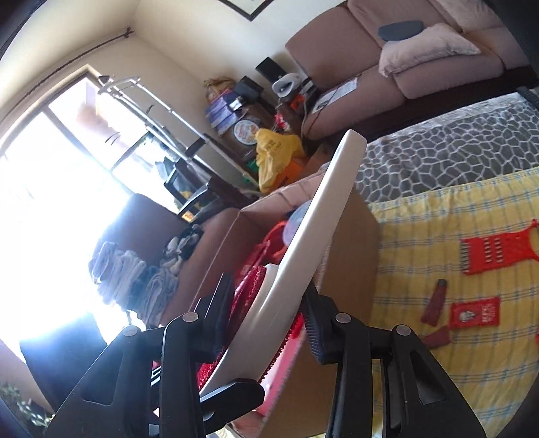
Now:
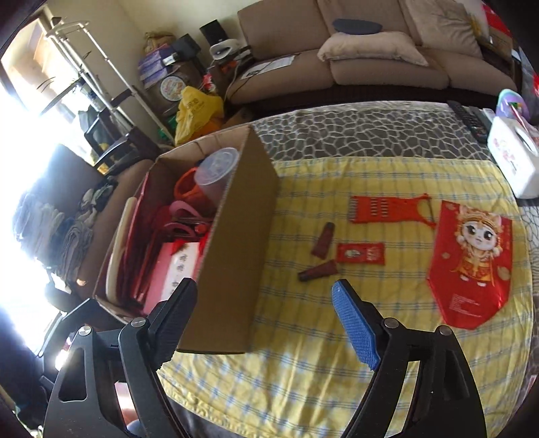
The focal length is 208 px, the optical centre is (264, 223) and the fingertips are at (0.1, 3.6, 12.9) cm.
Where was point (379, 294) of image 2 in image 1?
[489, 362]
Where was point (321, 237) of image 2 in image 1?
[433, 299]
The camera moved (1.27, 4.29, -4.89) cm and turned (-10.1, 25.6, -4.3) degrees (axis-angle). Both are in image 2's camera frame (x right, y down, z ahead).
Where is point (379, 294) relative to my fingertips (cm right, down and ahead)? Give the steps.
Same point in image 1: (489, 362)
Lens distortion: too large to triangulate
Depth ≈ 23.6 cm
Right of the camera ≈ 15.4 cm
Down from the camera ≈ 9.6 cm
From the fingertips = (right, down, depth) − fingertips = (15.4, 9.6, 23.6) − (0.1, 3.6, 12.9) = (15.3, 6.0, 10.7) cm
Between the fingers? no
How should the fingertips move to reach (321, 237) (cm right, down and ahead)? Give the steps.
Same point in image 1: (433, 299)
Lens distortion: too large to triangulate
Depth ≈ 30.7 cm
Right of the camera ≈ 8.7 cm
Down from the camera ≈ 2.2 cm
From the fingertips = (right, down, depth) − fingertips = (8.7, 2.2, 30.7) − (0.1, 3.6, 12.9) = (8.6, -1.4, 17.8) cm
Between the fingers? no
